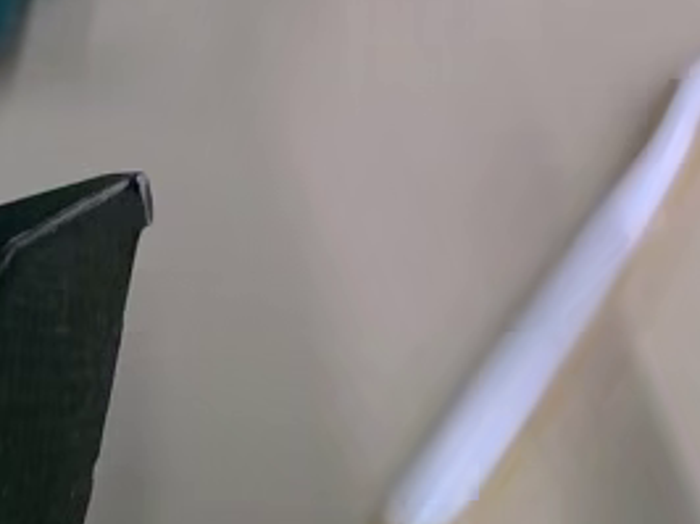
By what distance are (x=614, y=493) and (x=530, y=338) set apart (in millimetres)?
23

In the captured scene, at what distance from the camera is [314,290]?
0.158 metres

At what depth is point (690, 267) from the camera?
0.511 ft

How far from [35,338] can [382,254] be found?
85mm

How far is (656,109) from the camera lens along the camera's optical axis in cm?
16.5

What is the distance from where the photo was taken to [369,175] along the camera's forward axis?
0.550 feet

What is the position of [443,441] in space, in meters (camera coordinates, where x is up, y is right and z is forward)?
(-0.023, 0.013, 0.140)

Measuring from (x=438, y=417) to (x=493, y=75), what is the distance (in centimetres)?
6.0

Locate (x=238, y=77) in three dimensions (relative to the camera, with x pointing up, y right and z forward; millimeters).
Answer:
(32, -19, 181)

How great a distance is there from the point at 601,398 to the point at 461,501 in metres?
0.026

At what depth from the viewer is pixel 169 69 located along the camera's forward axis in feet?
0.603

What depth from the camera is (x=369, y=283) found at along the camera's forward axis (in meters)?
0.158

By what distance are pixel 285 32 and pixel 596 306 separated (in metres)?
0.075

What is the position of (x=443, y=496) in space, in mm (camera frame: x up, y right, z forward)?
(-29, 12, 137)

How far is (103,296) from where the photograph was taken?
94 millimetres

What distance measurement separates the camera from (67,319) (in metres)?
0.086

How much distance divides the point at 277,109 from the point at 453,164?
3.3 centimetres

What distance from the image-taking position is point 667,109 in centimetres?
15.8
